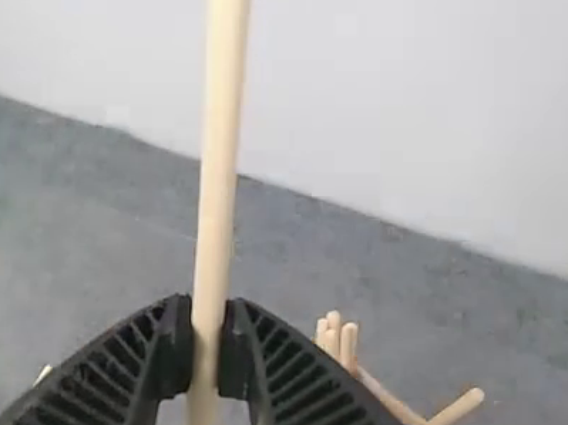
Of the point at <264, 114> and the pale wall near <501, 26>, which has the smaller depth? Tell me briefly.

The pale wall near <501, 26> sits closer.

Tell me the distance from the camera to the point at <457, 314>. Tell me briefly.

Around 50 centimetres.

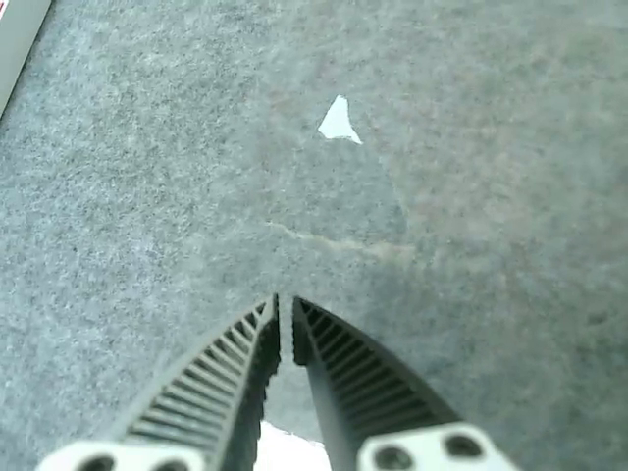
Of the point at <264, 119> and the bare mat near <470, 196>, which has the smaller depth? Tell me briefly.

The bare mat near <470, 196> sits closer.

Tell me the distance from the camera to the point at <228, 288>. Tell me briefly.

Around 18 centimetres.

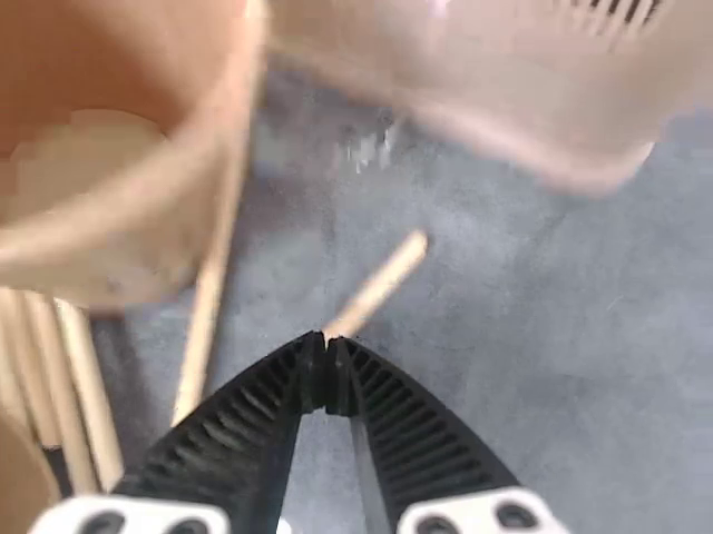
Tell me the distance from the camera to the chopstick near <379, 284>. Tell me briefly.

Around 15 centimetres.

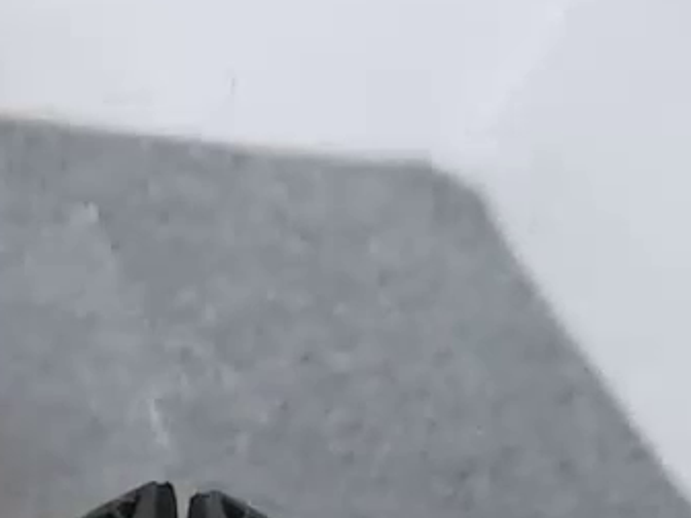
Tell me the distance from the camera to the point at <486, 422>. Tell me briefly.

Around 48 centimetres.

